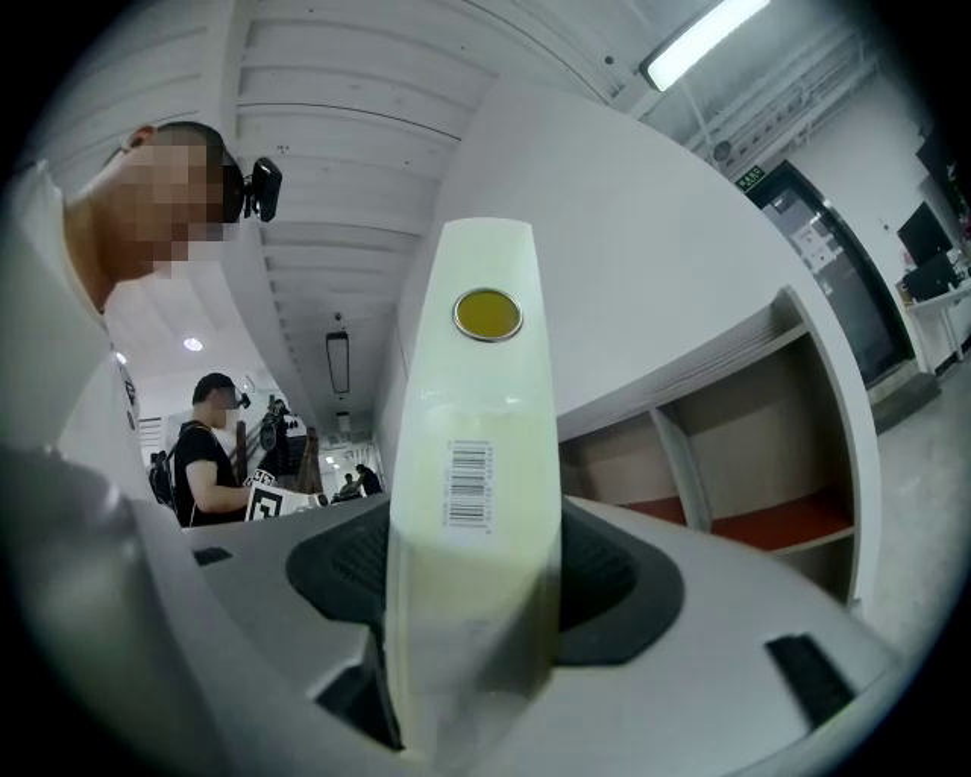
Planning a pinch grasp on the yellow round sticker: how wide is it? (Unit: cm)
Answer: 3.2 cm
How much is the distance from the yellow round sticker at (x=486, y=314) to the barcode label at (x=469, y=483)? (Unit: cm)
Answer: 7.1 cm
